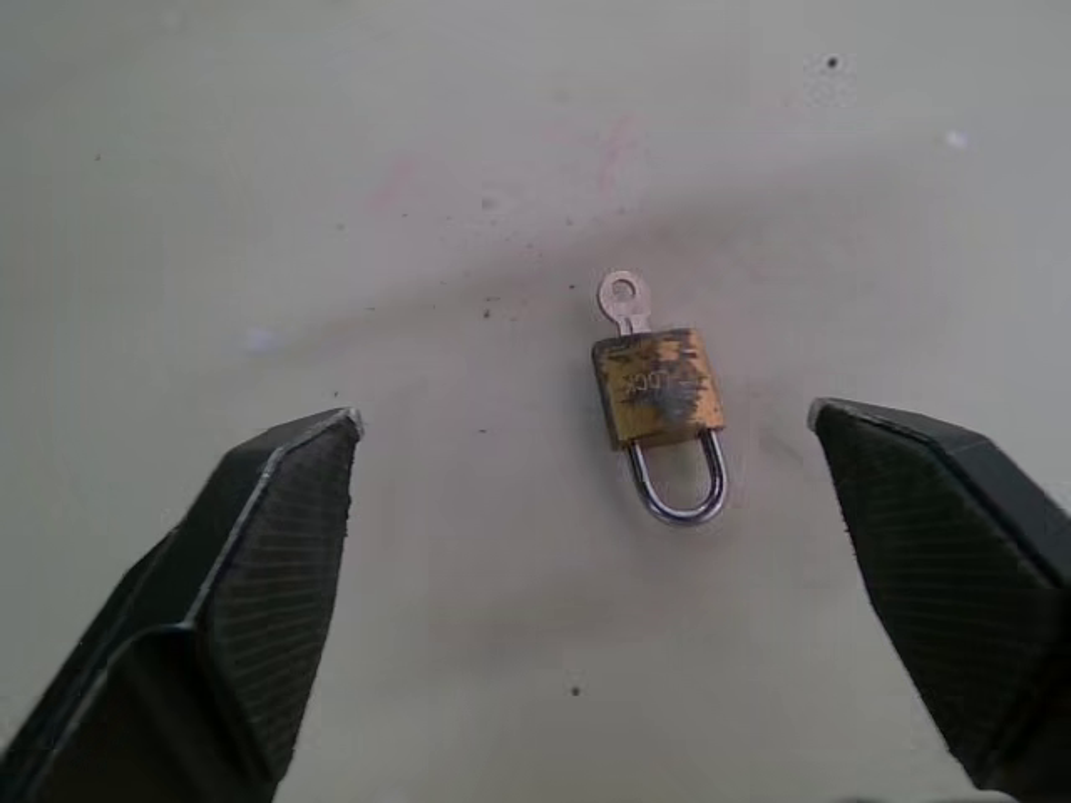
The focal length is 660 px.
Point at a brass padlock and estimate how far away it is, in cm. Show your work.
Position in the image: (656, 377)
Edge pixels: (604, 410), (714, 383)
Span in pixels = √((714 - 604)² + (410 - 383)²) = 113 px
Physical span ≈ 2.3 cm
Depth = focal length · physical span / span in pixels = 660 · 2.3 / 113 = 13.4 cm
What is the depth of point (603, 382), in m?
0.140
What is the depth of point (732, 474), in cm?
13.5
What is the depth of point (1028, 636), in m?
0.060
